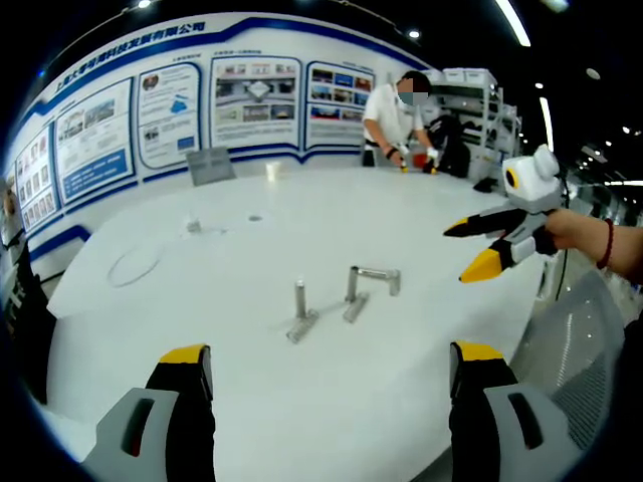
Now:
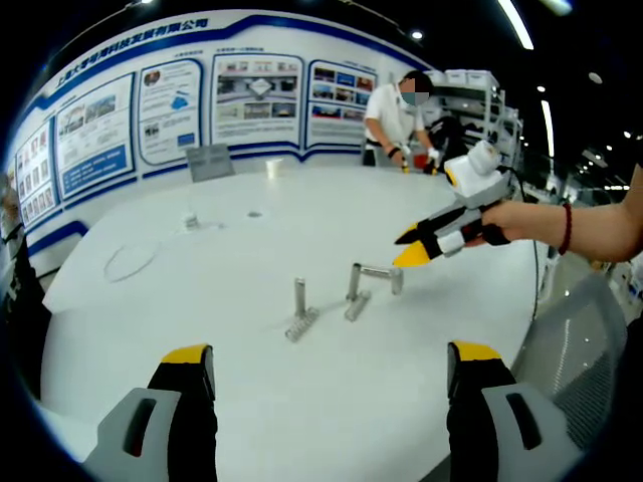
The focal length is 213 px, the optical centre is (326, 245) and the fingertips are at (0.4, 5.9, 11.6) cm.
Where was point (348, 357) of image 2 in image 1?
[347, 357]
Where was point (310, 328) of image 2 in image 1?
[311, 330]
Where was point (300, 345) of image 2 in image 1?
[301, 346]
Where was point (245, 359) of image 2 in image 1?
[247, 360]
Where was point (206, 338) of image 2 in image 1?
[204, 339]
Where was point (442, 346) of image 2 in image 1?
[443, 347]
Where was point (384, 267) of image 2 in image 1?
[381, 269]
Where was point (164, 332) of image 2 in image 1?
[167, 335]
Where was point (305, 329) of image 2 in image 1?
[305, 330]
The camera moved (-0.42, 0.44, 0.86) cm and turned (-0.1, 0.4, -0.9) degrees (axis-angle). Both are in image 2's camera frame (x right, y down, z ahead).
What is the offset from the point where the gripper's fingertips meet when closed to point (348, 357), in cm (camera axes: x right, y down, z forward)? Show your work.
In image 1: (347, 357)
Lens distortion: small
Without the rotation = (347, 357) rotated by (0.1, -0.4, 0.9) degrees = (344, 357)
Shift in x = 344 - 348 = -4 px, too small to triangulate
Estimated depth ≈ 21.1 cm
Right of the camera ≈ 2.3 cm
Down from the camera ≈ 12.3 cm
Offset = (right, down, depth) - fingertips = (2.3, 12.3, 21.1) - (0.4, 5.9, 11.6) = (1.9, 6.4, 9.5) cm
Would the fingertips close on that exact spot? no
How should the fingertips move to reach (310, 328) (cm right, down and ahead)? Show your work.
In image 1: (311, 330)
Lens distortion: small
Without the rotation = (311, 330) rotated by (0.1, -0.4, 0.9) degrees = (308, 329)
Shift in x = 308 - 310 = -2 px, too small to triangulate
Estimated depth ≈ 24.6 cm
Right of the camera ≈ -1.9 cm
Down from the camera ≈ 10.1 cm
Offset = (right, down, depth) - fingertips = (-1.9, 10.1, 24.6) - (0.4, 5.9, 11.6) = (-2.3, 4.2, 13.0) cm
Would the fingertips close on that exact spot? no
